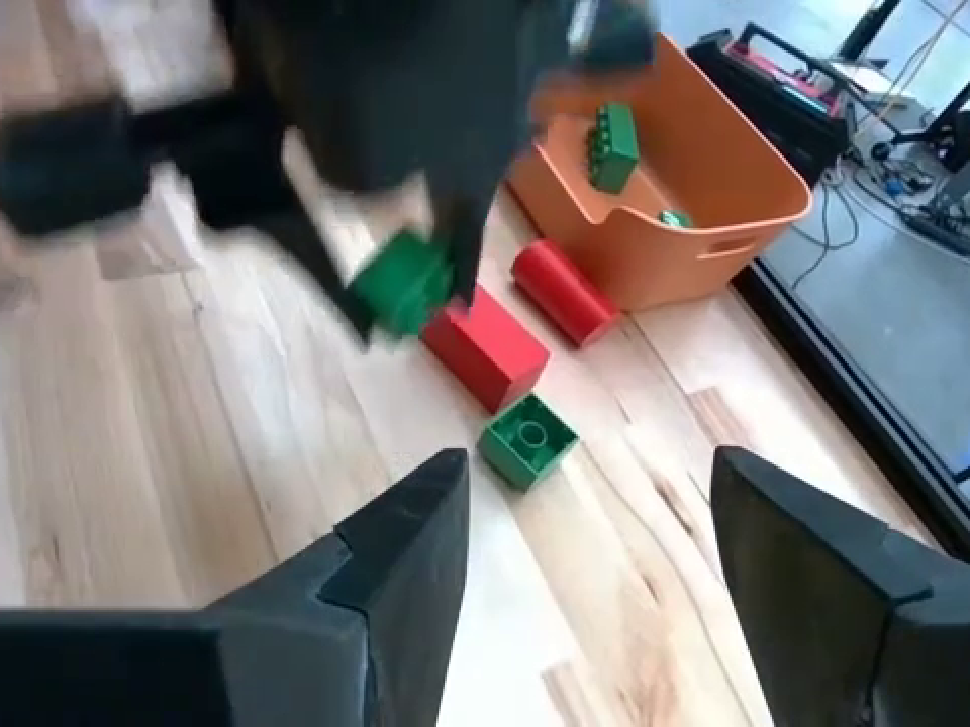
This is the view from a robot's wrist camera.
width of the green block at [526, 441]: 3.6 cm.
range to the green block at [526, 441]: 30.4 cm.
